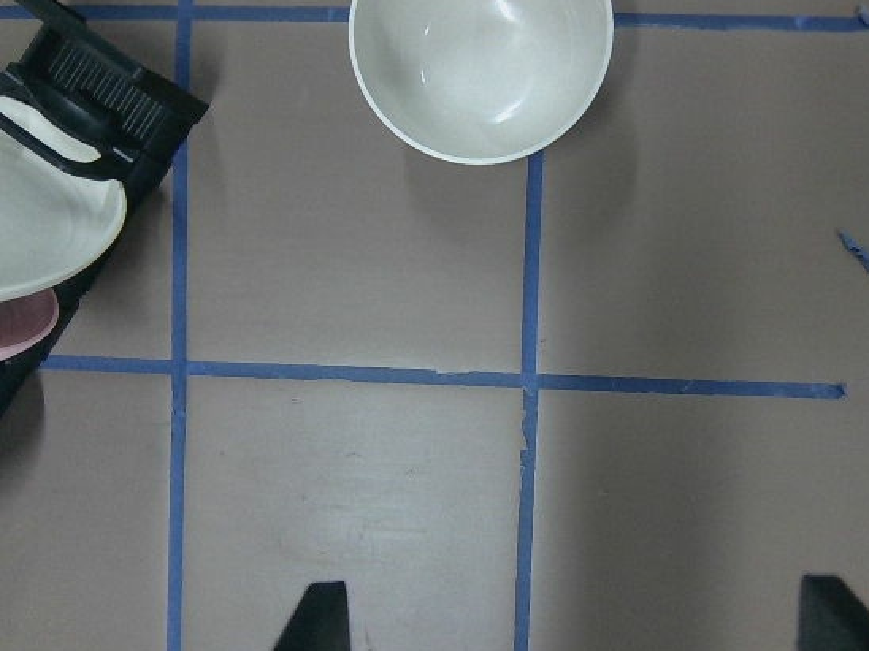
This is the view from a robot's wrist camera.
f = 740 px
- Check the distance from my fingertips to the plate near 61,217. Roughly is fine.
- That's about 17 inches.
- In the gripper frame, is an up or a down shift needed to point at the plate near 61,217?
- It's up in the gripper's frame.
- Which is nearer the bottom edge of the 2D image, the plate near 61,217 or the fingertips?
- The fingertips are nearer the bottom of the 2D image than the plate near 61,217.
